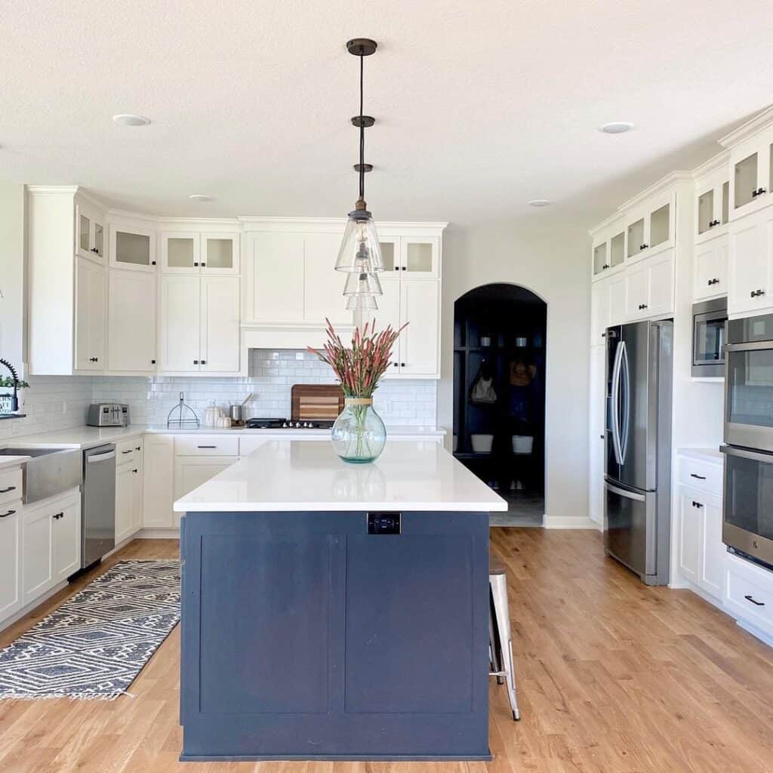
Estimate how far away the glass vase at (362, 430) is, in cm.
304.5
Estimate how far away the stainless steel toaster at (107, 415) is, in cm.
550.4
